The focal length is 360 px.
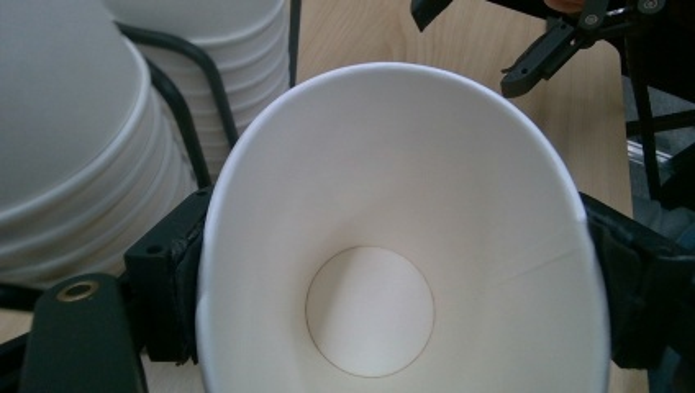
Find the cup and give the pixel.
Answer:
[369,246]

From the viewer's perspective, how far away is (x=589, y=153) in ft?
1.056

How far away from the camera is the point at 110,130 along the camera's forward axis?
9.9cm

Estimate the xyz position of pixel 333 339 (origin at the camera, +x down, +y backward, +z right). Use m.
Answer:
(0.060, -0.149, -0.006)

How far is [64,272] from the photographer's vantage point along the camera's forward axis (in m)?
0.112

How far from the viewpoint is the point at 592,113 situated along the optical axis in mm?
352

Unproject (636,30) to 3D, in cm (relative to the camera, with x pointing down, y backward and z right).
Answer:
(-8.2, -17.4, 14.2)

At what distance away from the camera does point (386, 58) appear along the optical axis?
0.356 meters

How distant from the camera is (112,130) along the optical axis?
9.9 cm

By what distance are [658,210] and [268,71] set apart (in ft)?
1.205

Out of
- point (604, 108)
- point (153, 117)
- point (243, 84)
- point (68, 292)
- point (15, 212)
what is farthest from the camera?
point (604, 108)

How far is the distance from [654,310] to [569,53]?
0.165 meters

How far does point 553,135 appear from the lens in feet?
1.075

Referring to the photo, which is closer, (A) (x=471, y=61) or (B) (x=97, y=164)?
(B) (x=97, y=164)

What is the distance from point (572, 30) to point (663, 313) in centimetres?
16.5

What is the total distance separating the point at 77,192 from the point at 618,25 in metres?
0.236

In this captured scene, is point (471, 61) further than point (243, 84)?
Yes

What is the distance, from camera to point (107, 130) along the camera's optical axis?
9.8cm
